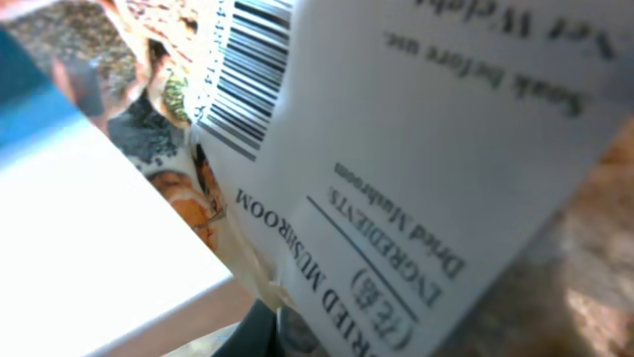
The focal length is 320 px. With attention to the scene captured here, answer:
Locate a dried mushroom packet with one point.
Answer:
[416,169]

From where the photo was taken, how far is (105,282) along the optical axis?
518mm
